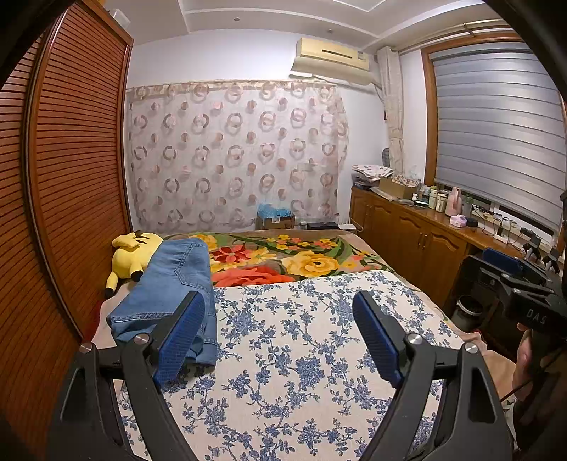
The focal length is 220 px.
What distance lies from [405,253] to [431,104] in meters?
1.327

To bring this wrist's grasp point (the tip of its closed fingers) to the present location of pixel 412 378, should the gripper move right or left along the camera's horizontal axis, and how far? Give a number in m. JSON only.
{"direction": "right", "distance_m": 0.044}

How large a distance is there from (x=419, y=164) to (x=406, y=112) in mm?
532

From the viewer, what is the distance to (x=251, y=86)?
1613mm

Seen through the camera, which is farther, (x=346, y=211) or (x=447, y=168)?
(x=346, y=211)

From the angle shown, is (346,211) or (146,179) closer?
(146,179)

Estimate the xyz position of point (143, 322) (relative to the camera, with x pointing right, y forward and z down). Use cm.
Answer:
(-19.0, 25.2, 11.8)

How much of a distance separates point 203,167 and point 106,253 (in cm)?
125.3

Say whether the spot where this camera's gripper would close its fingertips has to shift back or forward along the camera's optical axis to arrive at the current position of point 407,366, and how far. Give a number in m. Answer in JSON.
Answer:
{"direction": "back", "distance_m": 0.071}

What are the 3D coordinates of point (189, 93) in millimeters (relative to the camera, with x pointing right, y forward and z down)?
(-786, 1515, -1273)

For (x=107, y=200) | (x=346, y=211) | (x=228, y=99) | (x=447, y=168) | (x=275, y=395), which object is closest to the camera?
(x=275, y=395)

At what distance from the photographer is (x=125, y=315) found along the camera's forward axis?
0.806ft

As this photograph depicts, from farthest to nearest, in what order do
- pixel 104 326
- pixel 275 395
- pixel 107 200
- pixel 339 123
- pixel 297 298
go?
1. pixel 339 123
2. pixel 107 200
3. pixel 104 326
4. pixel 297 298
5. pixel 275 395

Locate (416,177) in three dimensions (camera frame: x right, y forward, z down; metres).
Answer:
(1.244, 1.653, -0.551)

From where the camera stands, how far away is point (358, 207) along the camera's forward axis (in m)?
2.078

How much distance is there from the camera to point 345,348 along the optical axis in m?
0.339

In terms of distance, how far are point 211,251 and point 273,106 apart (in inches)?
55.40

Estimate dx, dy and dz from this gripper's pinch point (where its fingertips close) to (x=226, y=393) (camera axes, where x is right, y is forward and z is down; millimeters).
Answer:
(-75, 125, 188)

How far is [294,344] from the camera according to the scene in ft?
1.154

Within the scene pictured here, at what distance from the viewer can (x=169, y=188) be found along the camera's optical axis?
179.8cm

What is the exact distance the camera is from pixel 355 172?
2.036 metres

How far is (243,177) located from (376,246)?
1.355 metres

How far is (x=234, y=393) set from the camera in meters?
0.255

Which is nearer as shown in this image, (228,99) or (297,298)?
(297,298)

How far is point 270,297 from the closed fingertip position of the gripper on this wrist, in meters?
0.358

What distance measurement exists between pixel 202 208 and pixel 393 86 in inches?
85.65

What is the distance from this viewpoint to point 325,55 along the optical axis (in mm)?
1418
